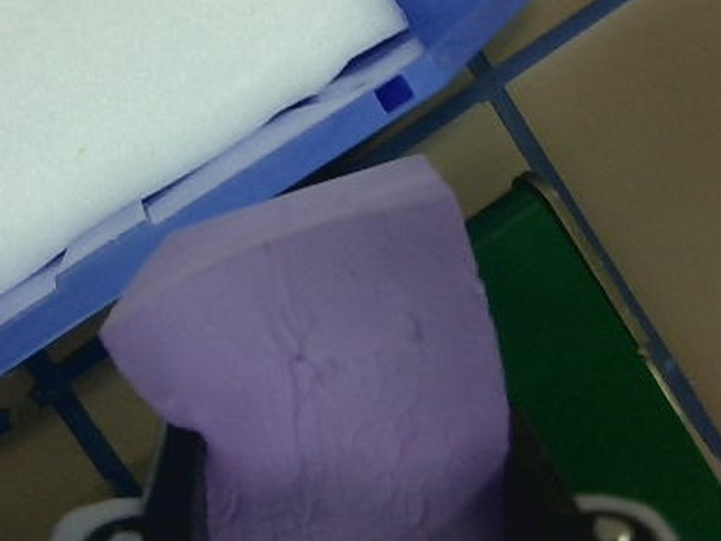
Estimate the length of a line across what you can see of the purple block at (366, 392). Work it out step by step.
Physical size: about 4.8 cm
Edge pixels: (205, 441), (498, 354)
Size in the image = sqrt((498 - 205)^2 + (441 - 354)^2) = 306 px
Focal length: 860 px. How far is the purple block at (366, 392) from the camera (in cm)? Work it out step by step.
Depth = focal length * physical size / size in the image = 860 * 4.8 / 306 = 13.5 cm
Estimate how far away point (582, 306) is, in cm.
33.7
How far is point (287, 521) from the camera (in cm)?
13.6
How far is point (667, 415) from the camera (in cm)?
34.1
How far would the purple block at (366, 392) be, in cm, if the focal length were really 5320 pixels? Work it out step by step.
Depth = focal length * physical size / size in the image = 5320 * 4.8 / 306 = 83.5 cm
